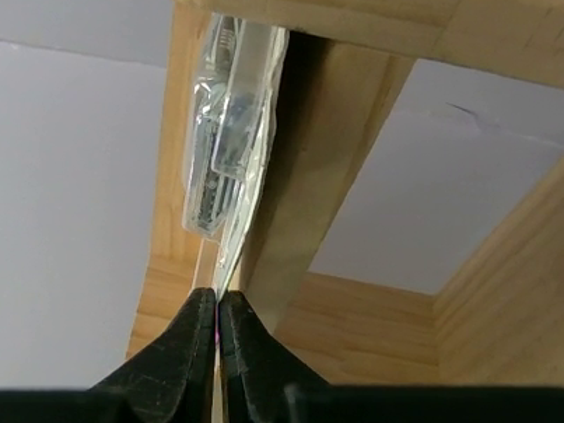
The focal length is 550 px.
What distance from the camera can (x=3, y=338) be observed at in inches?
22.51

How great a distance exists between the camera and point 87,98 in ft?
2.021

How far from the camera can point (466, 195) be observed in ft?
2.266

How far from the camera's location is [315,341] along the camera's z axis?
473 mm

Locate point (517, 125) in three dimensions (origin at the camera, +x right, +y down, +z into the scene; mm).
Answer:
(278, -102, 692)

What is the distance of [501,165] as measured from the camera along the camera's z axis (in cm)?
70.2

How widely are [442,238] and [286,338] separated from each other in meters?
0.292

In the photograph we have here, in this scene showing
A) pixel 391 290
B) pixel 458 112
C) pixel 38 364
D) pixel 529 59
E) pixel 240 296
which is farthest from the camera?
pixel 458 112

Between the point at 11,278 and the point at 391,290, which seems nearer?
the point at 391,290

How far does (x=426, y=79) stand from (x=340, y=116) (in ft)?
1.784

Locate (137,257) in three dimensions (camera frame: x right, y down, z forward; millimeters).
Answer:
(-163, 51, 609)

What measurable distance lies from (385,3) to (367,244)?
1.905 ft

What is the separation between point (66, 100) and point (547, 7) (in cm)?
60.2

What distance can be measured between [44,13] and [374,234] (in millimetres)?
441

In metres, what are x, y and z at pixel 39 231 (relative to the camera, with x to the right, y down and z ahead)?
(-0.271, 0.023, 0.592)

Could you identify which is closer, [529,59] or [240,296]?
[529,59]

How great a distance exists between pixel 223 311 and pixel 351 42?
0.208 ft

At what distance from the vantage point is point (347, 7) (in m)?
0.092

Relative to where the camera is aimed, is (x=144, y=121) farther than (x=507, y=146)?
No

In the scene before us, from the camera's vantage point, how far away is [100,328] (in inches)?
23.31

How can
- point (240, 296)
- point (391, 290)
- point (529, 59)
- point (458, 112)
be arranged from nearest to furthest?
1. point (529, 59)
2. point (240, 296)
3. point (391, 290)
4. point (458, 112)

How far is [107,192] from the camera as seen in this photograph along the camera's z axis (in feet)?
2.002

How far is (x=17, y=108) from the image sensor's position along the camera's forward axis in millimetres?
600
